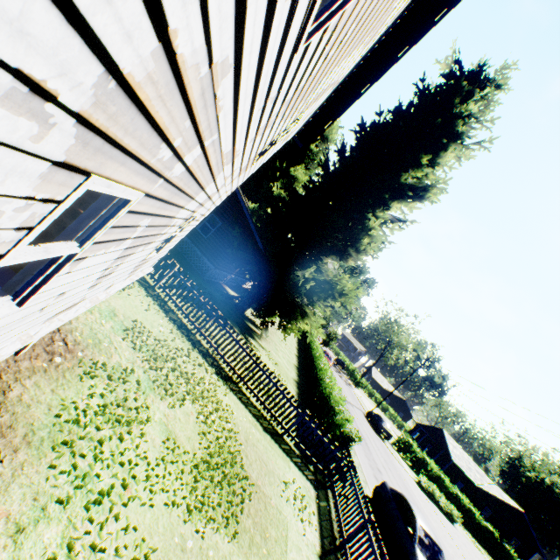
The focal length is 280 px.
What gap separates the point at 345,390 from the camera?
128 feet

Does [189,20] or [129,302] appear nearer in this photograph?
[189,20]

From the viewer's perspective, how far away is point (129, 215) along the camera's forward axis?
2.83m

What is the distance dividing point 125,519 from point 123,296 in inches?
239

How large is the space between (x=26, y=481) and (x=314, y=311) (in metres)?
16.3

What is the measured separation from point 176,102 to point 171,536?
5707 mm

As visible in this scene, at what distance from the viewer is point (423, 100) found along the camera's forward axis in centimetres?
1930

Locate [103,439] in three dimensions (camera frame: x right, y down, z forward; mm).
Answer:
(-2811, 2546, 4465)

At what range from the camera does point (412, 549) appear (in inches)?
372

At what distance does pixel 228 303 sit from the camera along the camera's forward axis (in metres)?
20.2

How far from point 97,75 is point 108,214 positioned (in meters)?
1.72

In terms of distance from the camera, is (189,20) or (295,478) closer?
(189,20)

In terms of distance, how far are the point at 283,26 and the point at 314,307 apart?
16189 millimetres

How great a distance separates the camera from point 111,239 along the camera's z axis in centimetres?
303

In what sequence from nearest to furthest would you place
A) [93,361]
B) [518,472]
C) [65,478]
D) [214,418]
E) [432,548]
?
[65,478] → [93,361] → [214,418] → [432,548] → [518,472]

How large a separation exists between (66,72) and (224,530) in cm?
678

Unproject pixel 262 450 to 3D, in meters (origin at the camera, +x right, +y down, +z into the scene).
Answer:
(-0.54, 5.12, 8.42)

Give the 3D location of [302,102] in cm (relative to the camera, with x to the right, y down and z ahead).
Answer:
(42, -330, 521)

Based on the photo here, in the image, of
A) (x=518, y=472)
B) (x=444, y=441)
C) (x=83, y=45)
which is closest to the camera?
(x=83, y=45)

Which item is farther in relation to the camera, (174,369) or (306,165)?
(306,165)

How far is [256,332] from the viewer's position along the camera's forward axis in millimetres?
20297

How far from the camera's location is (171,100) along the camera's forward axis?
1605 mm

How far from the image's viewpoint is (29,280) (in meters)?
2.48
